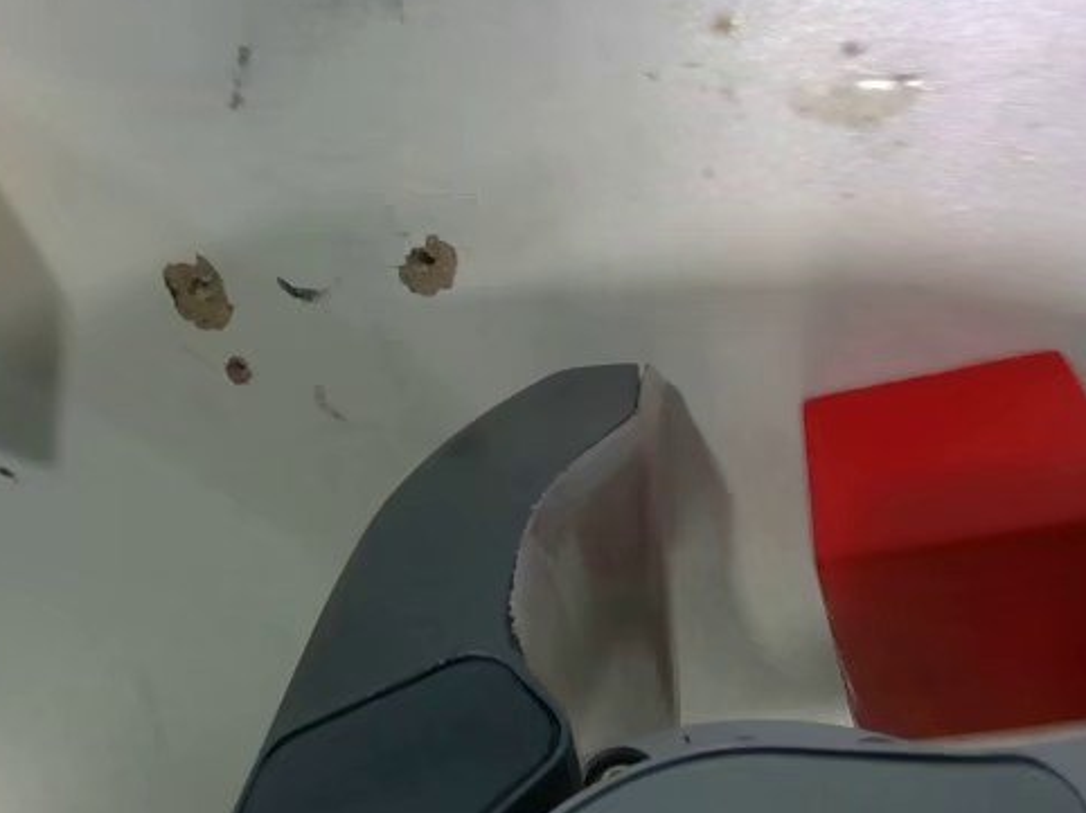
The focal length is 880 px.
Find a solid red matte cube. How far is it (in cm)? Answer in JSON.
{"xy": [978, 503], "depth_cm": 11.0}
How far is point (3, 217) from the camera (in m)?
0.14
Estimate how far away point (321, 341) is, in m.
0.14
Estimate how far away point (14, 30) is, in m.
0.12
